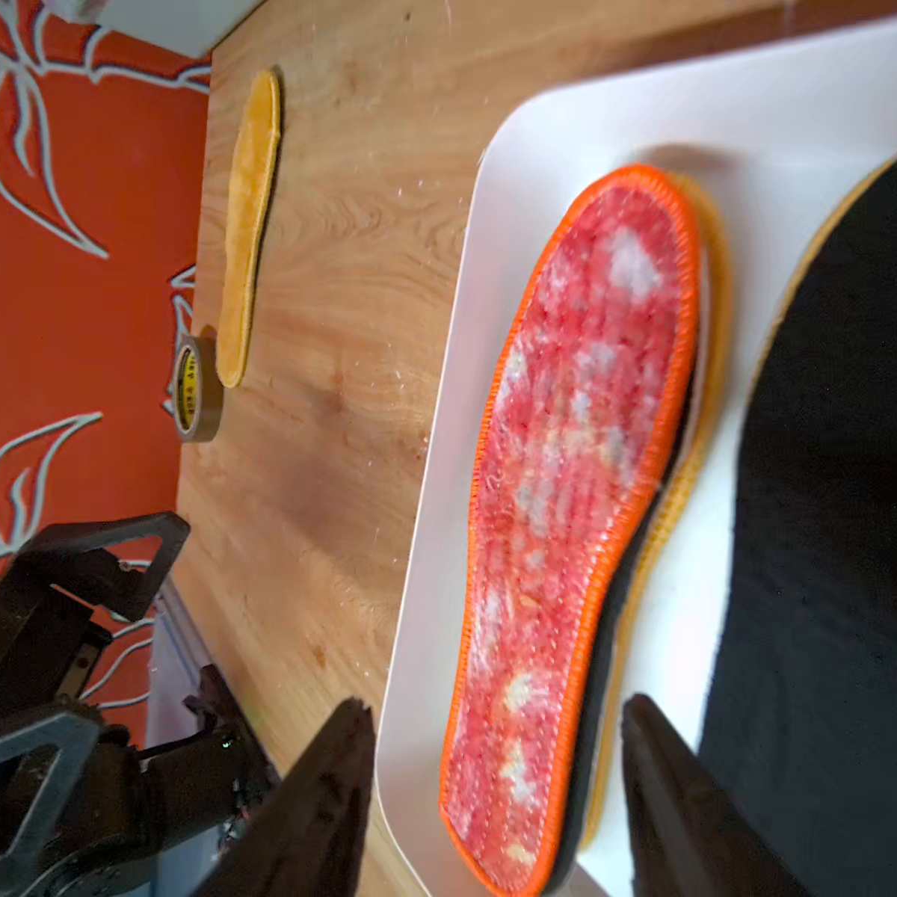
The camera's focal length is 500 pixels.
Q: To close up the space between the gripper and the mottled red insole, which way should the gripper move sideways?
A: right
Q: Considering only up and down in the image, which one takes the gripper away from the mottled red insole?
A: down
